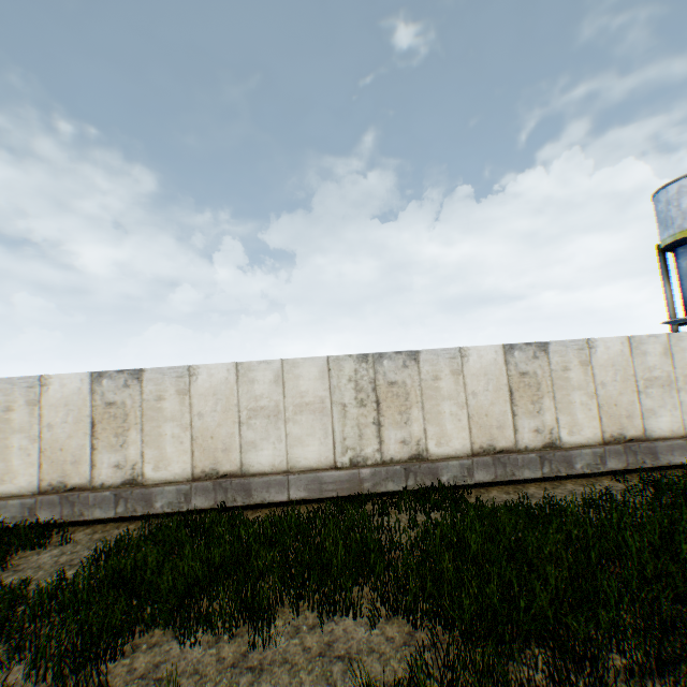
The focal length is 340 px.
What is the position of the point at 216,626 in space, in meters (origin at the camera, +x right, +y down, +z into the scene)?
(-1.63, 3.63, 4.41)

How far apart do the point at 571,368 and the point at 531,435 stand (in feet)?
7.25

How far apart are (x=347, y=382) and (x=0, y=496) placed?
29.5ft

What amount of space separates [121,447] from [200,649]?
6077 mm

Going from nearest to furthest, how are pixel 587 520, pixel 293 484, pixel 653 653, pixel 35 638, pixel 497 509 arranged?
1. pixel 653 653
2. pixel 35 638
3. pixel 587 520
4. pixel 497 509
5. pixel 293 484

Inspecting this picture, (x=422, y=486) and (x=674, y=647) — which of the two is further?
(x=422, y=486)

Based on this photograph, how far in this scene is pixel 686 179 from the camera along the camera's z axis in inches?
719

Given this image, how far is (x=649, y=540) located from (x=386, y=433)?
5297 millimetres

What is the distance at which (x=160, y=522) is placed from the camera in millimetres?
7699

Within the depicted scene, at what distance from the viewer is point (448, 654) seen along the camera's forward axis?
11.9ft

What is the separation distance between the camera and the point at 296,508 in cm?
867

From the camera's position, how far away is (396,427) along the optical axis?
361 inches

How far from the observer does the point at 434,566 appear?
5.05m

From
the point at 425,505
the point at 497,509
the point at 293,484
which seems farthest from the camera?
the point at 293,484

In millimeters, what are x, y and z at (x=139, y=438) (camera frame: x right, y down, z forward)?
(-5218, 2424, 8766)

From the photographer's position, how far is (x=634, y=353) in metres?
9.77

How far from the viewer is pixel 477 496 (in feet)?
25.9

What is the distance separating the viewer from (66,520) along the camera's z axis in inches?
332

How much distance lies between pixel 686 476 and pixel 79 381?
15133mm

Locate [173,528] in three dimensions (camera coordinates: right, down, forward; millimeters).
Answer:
(-3755, 4087, 7582)

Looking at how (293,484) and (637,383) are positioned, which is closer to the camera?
(293,484)

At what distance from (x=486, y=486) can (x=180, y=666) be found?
781 cm

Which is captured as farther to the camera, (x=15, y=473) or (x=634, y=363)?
(x=634, y=363)
